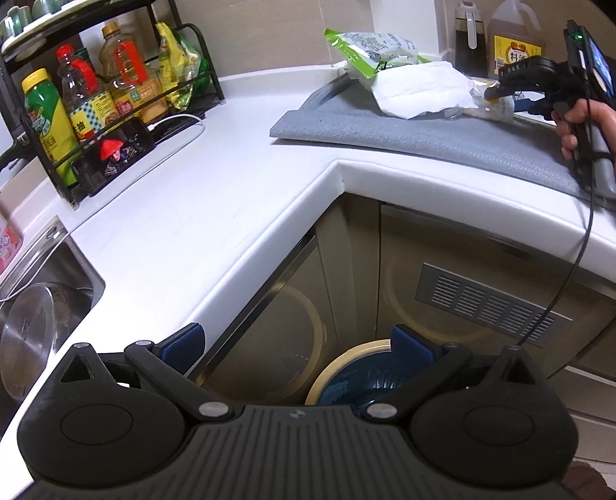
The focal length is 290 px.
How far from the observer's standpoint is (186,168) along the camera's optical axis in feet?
1.168

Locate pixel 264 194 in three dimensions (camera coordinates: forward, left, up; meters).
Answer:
(0.267, 0.034, 0.058)

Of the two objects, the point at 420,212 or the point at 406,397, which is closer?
the point at 406,397

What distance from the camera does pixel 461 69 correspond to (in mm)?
480

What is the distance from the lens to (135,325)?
7.41 inches

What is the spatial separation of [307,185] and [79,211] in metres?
0.392

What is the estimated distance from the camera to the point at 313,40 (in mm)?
391

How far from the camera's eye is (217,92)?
1.803 feet

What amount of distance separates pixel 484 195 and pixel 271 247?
19.1cm

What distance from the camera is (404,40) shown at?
311 millimetres

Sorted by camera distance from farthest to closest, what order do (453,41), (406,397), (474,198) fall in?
(453,41)
(474,198)
(406,397)

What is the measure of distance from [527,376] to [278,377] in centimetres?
32.2

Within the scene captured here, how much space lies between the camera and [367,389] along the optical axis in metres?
0.543

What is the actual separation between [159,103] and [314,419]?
23.38 inches

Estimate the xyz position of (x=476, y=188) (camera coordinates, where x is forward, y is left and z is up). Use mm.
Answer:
(215, -155, 60)

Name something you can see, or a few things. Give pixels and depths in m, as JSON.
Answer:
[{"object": "cream-rimmed bin", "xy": [347, 357], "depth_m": 0.470}, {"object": "white bench", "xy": [193, 199], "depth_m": 0.292}, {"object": "green-and-white snack bag", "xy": [369, 43], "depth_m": 0.302}, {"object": "grey mat", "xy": [422, 135], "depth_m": 0.252}, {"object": "white paper wrapper", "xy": [419, 91], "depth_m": 0.302}]

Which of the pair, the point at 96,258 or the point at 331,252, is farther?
the point at 331,252

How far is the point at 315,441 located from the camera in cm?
5.0
